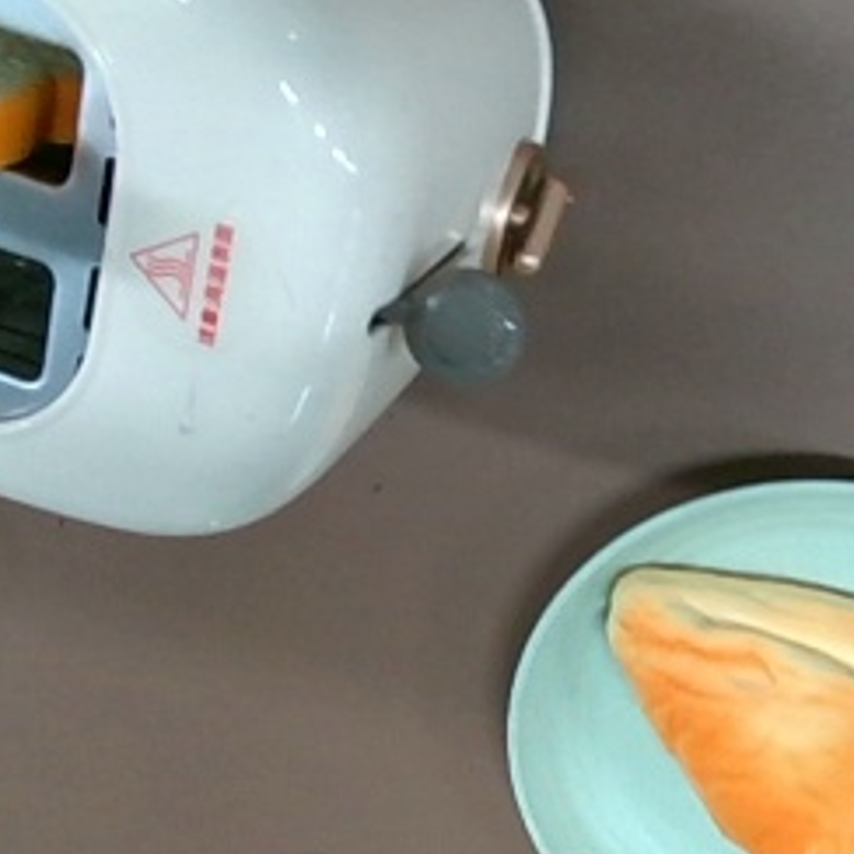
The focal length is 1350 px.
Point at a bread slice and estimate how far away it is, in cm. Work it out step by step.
Location: (810, 708)
Edges: (735, 837), (823, 589)
Apparent size = √((823 - 735)² + (837 - 589)²) = 263 px
Real size ≈ 8.1 cm
Distance = focal length · real size / apparent size = 1350 · 8.1 / 263 = 41.6 cm
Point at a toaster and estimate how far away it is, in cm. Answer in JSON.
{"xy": [141, 330], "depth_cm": 25.6}
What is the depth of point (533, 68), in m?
0.354
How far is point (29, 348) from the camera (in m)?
0.274
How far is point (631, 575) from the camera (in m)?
0.419
